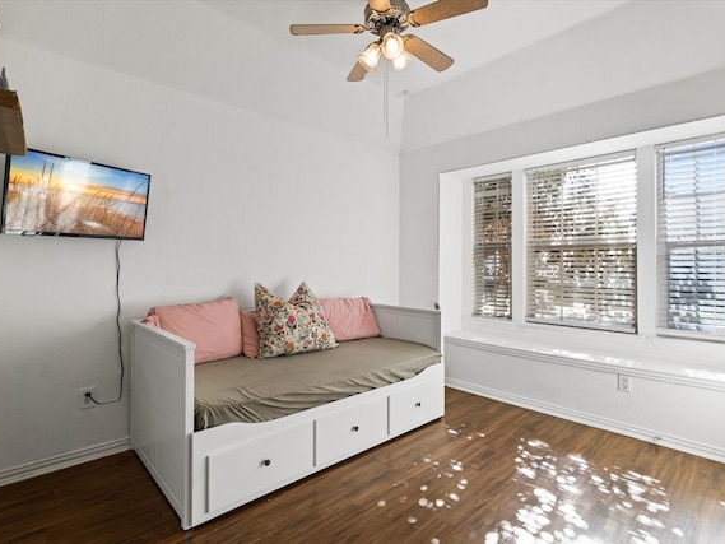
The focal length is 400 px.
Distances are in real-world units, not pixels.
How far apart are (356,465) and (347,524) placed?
0.51 metres

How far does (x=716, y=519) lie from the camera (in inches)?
74.7

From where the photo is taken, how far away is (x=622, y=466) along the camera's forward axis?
235 centimetres

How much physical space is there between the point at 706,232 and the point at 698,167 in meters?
0.47

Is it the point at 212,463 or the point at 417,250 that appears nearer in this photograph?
the point at 212,463

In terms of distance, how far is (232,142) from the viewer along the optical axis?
292cm

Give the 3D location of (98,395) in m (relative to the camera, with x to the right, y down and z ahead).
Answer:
(-1.59, 0.75, 2.34)

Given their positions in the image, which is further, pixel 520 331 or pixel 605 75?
pixel 520 331

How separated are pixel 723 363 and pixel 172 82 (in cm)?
414

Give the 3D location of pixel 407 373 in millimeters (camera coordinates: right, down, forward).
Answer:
(300, 693, 2706)

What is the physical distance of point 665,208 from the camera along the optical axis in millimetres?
3047

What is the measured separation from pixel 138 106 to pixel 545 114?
2964mm

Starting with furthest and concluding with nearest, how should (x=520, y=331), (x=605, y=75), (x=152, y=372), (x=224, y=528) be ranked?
(x=520, y=331), (x=605, y=75), (x=152, y=372), (x=224, y=528)

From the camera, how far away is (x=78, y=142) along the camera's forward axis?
225 centimetres

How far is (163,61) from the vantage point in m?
2.43

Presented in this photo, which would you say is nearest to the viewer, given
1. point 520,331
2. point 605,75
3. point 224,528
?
point 224,528

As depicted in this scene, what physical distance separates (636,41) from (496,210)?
5.73 ft

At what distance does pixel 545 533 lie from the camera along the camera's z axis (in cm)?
176

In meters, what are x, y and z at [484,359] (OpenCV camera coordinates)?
(1.08, 0.78, 3.55)

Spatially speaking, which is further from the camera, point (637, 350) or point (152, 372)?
point (637, 350)

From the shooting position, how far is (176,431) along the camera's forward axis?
1.79 m

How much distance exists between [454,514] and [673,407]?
1.76 meters

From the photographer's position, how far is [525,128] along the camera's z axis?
130 inches
